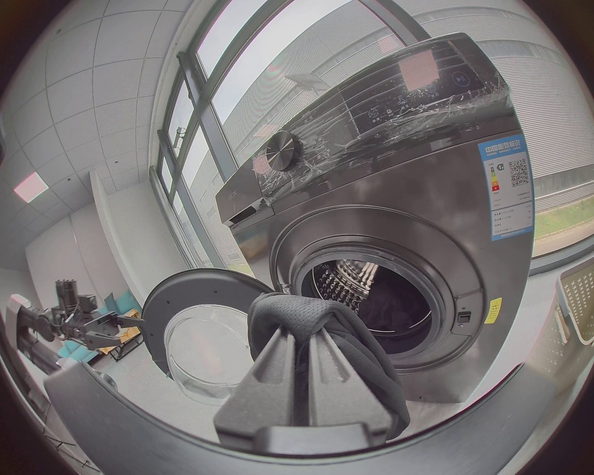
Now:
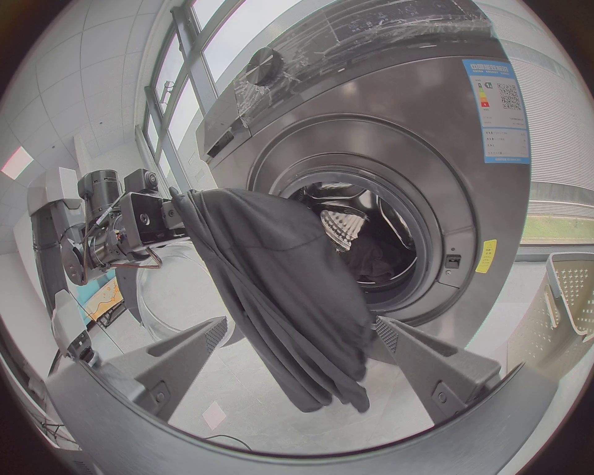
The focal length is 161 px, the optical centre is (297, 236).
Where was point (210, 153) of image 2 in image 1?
[232, 220]
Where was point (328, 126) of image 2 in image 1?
[348, 213]
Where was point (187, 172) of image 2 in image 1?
[199, 211]
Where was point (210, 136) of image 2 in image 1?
[232, 205]
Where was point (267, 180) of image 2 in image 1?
[289, 252]
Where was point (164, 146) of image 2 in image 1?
[177, 188]
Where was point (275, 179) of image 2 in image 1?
[298, 251]
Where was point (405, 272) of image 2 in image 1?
[422, 321]
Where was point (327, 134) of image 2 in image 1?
[347, 220]
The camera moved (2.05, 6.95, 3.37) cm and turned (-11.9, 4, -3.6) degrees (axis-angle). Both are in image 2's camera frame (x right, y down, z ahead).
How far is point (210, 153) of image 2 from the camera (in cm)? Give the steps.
In image 1: (232, 220)
Lens distortion: too large to triangulate
Depth by eye ≈ 33.4 cm
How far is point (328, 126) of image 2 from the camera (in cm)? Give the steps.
In image 1: (348, 213)
Lens distortion: too large to triangulate
Depth by eye ≈ 18.1 cm
